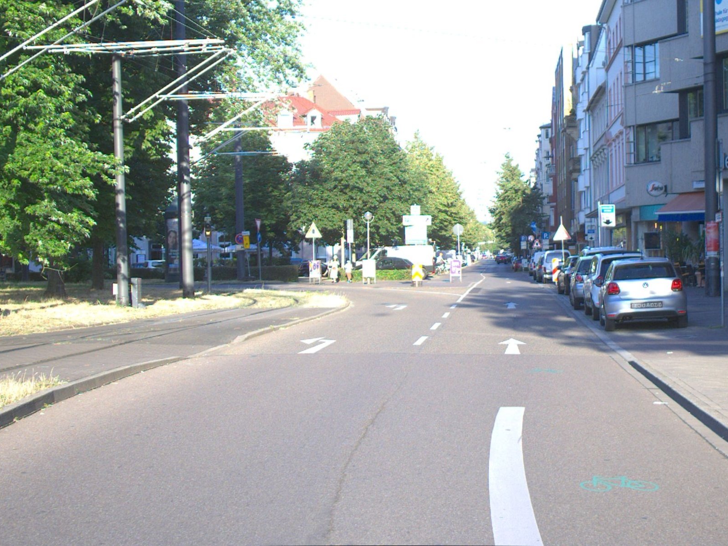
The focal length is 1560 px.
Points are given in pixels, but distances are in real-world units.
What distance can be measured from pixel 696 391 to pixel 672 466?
5.55 metres

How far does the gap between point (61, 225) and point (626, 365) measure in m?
19.3

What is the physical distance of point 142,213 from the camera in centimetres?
5217

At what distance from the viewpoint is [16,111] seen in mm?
36147

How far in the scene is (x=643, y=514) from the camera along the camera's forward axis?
9.14 m

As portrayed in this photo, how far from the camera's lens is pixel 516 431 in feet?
44.9

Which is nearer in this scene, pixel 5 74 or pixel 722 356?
pixel 722 356

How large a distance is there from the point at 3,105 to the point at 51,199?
16.8 ft

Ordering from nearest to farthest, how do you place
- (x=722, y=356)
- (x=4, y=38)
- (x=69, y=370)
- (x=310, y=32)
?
(x=69, y=370) → (x=722, y=356) → (x=4, y=38) → (x=310, y=32)

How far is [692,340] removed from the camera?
2747 cm

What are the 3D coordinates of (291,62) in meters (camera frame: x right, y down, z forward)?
(-3.53, -10.15, 75.82)

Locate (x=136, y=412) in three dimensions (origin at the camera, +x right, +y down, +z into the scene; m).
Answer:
(-2.26, 1.37, 15.50)

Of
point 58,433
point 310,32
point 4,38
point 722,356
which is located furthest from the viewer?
point 310,32

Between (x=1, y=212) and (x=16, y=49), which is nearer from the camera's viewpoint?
(x=1, y=212)

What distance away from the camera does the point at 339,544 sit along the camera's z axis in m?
8.26

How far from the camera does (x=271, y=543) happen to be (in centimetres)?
833

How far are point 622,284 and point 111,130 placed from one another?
19.3m

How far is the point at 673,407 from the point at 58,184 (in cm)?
2267

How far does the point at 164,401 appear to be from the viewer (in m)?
16.7

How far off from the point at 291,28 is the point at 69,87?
129ft

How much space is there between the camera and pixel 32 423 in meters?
14.3

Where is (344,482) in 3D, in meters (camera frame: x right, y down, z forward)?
(-0.13, 1.42, 10.64)

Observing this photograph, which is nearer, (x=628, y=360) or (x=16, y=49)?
(x=628, y=360)
